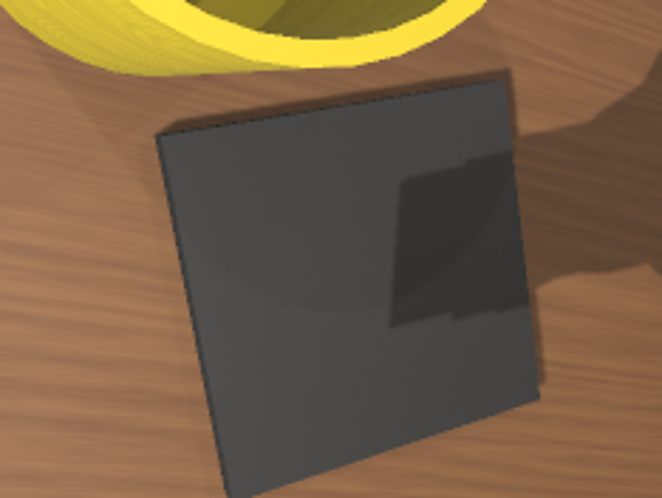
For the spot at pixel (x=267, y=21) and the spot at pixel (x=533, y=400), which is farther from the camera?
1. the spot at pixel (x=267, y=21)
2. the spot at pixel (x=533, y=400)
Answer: 2
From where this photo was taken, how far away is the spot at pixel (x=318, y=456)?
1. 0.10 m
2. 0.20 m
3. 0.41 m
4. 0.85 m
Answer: 2
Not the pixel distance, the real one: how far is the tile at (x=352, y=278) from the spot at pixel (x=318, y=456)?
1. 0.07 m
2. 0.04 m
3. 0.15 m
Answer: 2
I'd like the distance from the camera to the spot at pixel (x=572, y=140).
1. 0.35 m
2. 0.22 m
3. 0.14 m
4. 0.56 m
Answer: 2
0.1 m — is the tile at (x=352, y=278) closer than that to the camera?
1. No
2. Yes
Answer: 1
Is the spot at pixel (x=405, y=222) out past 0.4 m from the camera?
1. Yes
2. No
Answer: 2
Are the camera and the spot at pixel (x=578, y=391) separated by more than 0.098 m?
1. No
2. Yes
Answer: 2
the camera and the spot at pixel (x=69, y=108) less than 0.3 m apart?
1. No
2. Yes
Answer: 2
